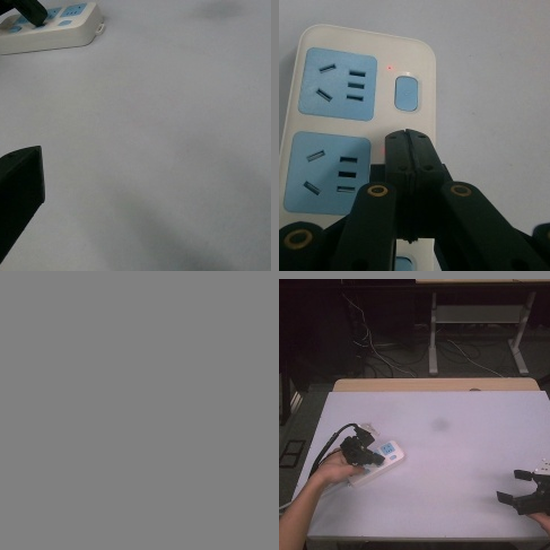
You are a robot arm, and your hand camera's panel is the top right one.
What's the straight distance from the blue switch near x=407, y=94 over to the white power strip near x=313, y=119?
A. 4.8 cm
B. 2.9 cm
A
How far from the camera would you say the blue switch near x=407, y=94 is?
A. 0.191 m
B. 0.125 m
B
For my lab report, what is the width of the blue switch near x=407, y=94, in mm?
11 mm
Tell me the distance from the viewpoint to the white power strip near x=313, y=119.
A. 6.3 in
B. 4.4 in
B
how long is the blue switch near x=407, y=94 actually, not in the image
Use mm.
19 mm
